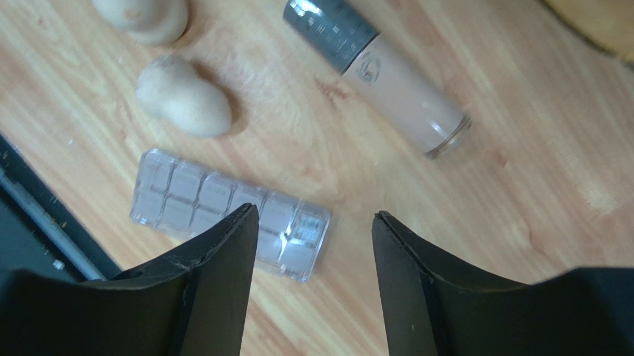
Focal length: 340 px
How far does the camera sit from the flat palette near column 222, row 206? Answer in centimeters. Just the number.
21.7
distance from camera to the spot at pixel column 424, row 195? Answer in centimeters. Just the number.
21.3
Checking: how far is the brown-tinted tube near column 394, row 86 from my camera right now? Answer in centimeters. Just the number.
17.4
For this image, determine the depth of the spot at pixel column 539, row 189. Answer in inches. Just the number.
8.1
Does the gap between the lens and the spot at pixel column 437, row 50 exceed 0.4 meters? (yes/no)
no
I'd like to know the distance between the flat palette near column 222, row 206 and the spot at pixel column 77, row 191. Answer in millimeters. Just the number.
115
